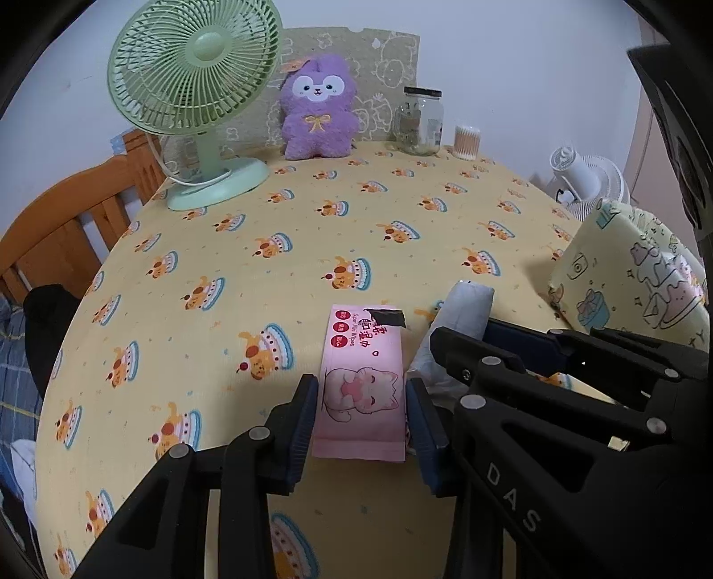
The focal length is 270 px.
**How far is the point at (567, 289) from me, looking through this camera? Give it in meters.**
0.17 m

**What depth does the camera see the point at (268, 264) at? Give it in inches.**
9 in

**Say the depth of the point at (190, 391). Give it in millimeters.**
138 mm

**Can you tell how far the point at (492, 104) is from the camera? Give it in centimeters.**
49 cm

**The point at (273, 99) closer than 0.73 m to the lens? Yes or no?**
yes

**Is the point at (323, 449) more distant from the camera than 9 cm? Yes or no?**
yes

